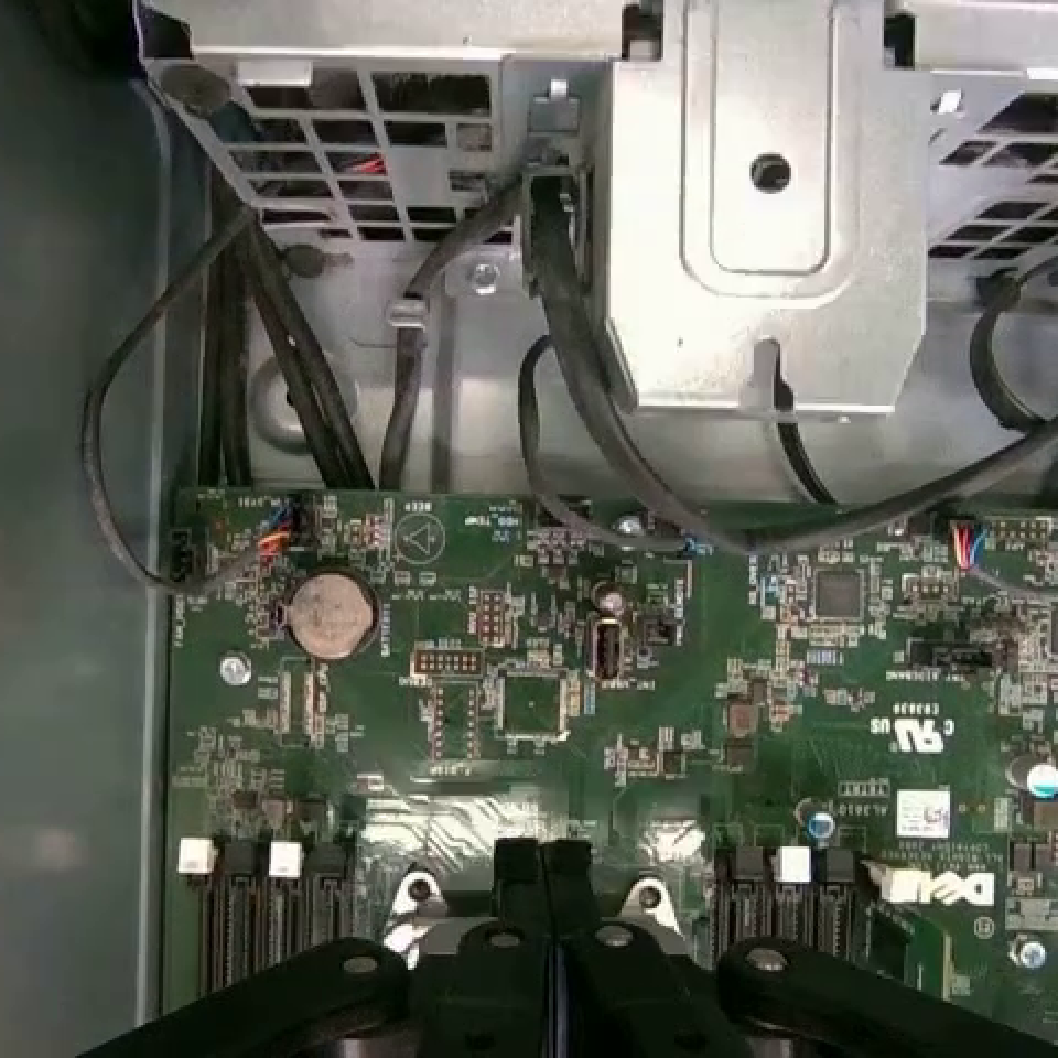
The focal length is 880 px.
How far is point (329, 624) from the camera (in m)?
0.206
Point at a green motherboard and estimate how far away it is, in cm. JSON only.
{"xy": [675, 730], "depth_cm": 21.2}
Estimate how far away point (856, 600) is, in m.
0.212
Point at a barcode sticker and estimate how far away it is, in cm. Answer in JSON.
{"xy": [922, 810], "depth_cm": 21.1}
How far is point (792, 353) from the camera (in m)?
0.130
